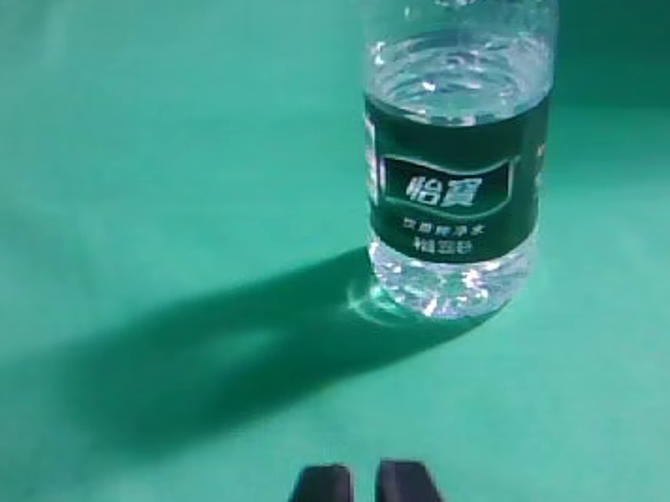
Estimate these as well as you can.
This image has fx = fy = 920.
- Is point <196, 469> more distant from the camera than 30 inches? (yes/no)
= No.
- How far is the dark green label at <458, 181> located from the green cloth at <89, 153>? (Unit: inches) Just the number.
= 8.6
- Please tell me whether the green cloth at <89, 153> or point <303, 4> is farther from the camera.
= point <303, 4>
